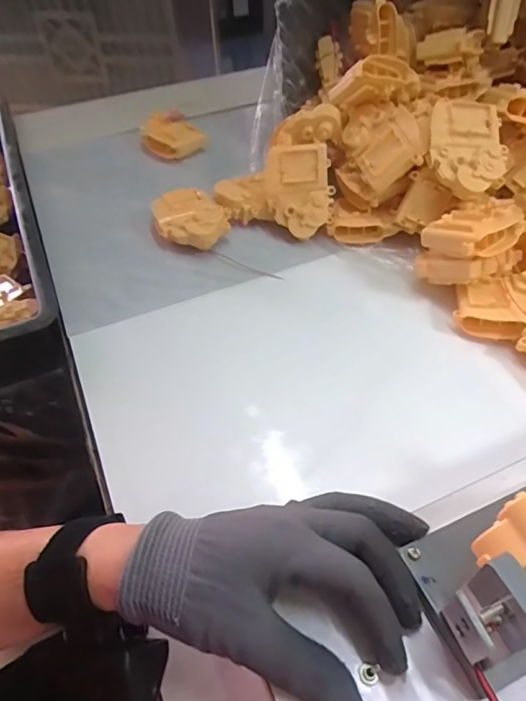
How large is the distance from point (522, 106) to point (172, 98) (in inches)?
20.72

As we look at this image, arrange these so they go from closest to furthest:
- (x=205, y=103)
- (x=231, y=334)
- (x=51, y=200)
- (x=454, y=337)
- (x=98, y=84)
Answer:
(x=454, y=337) → (x=231, y=334) → (x=51, y=200) → (x=205, y=103) → (x=98, y=84)

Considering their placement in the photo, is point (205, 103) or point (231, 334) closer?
point (231, 334)

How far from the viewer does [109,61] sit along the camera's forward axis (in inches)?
57.83

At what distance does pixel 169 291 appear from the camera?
499 mm

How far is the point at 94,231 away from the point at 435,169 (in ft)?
1.236

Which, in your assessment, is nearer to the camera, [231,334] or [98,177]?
[231,334]

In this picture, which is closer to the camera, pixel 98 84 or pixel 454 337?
pixel 454 337

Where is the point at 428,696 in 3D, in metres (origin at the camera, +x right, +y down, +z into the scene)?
(0.074, 0.156, 0.221)

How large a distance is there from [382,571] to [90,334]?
1.128 feet

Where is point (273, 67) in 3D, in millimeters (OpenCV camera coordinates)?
(12, -322, 559)

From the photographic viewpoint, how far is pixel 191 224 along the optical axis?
0.519 meters

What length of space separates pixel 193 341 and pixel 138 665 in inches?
11.74

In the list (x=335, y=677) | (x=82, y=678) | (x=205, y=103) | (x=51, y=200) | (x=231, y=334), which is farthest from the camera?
(x=205, y=103)

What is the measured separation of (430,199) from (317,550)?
0.389 meters

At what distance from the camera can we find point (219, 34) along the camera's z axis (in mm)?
1608

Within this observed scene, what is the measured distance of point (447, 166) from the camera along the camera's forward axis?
462 mm

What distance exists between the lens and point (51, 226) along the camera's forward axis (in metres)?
0.569

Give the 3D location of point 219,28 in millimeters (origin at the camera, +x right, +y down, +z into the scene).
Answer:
(-140, -1048, 1592)

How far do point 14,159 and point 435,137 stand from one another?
0.488 metres

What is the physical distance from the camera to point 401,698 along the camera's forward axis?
0.723 ft

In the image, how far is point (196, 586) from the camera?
226mm

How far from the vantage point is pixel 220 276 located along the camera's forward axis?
51.3 centimetres
